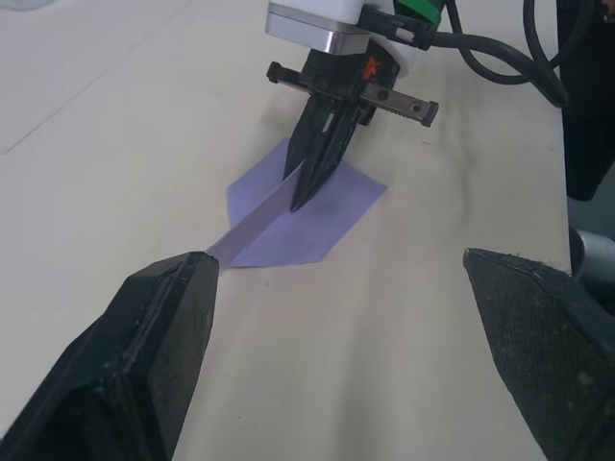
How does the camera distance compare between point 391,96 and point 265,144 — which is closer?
point 391,96

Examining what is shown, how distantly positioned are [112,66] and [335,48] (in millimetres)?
284

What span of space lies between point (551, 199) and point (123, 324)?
0.890ft

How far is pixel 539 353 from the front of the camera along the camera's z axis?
69 millimetres

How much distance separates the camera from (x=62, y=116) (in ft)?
1.027

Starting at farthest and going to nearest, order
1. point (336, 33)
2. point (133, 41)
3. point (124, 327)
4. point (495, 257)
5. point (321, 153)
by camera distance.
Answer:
1. point (133, 41)
2. point (321, 153)
3. point (336, 33)
4. point (495, 257)
5. point (124, 327)

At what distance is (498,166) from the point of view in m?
0.267

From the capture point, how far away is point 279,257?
0.223 metres

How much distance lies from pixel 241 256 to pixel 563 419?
180 millimetres

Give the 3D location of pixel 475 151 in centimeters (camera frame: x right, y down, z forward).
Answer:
(12.2, -5.8, 27.5)

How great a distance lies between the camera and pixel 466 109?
0.302 m

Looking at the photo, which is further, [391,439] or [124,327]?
[391,439]

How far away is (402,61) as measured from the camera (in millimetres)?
205

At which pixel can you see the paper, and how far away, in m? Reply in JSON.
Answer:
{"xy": [317, 216], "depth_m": 0.240}

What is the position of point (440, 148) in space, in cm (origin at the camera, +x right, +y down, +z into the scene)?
(9.7, -6.0, 27.7)

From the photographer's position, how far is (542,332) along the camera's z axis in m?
0.069

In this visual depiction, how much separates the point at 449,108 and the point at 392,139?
6.3cm

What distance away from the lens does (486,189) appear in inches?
10.04
